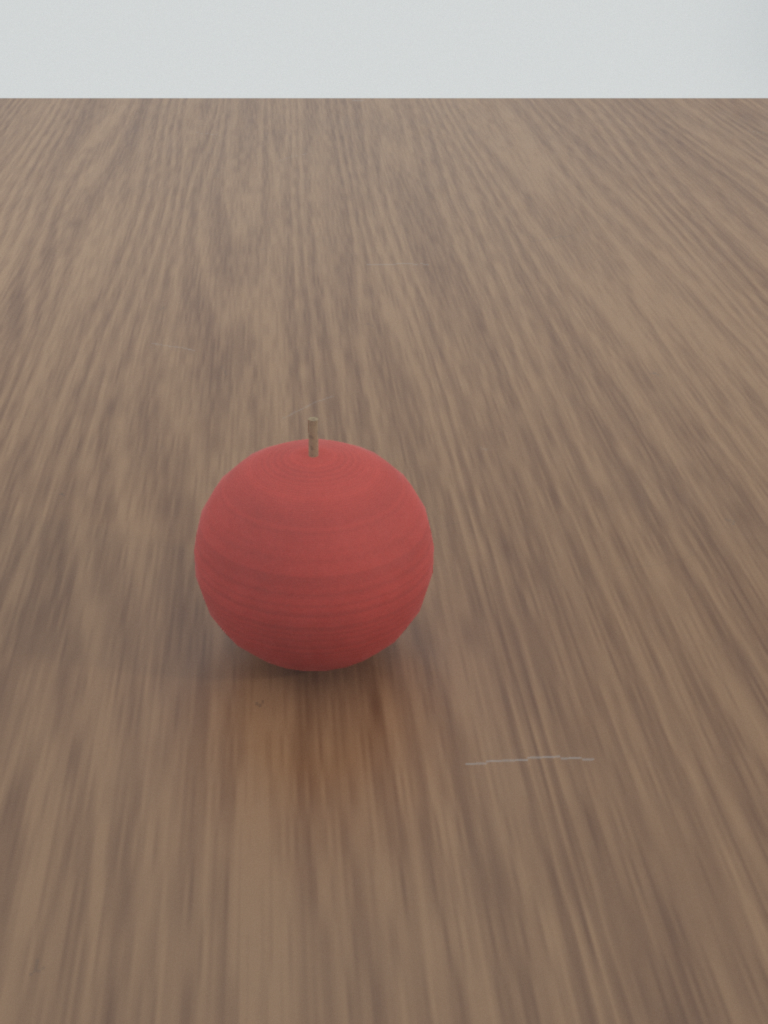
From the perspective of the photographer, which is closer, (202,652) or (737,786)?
(737,786)

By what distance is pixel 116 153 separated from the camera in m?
0.833

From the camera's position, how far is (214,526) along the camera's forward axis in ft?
1.094

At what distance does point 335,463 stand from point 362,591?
1.34 inches

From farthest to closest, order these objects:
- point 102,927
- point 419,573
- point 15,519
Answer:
point 15,519 → point 419,573 → point 102,927

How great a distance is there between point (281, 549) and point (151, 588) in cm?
8.2

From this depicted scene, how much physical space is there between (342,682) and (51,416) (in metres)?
0.197

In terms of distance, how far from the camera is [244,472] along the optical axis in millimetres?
338

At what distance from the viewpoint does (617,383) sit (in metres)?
0.528

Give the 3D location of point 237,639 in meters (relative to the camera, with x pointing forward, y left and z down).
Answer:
(0.340, 0.037, 0.032)

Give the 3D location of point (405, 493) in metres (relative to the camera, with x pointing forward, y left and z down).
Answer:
(0.340, -0.005, -0.005)

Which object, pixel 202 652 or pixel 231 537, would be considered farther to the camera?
pixel 202 652

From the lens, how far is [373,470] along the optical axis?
338 mm

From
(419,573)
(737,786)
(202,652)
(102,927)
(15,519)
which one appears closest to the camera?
(102,927)

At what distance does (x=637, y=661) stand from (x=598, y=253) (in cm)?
35.7

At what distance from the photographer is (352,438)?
48.0 centimetres

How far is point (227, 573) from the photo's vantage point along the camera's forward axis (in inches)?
12.94

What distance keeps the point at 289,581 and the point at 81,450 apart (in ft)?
0.568

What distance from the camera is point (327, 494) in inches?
12.84

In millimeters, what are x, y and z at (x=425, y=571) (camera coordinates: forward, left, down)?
(341, -11, 15)

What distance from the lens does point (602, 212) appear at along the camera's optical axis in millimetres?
736

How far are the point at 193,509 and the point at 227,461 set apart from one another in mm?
36
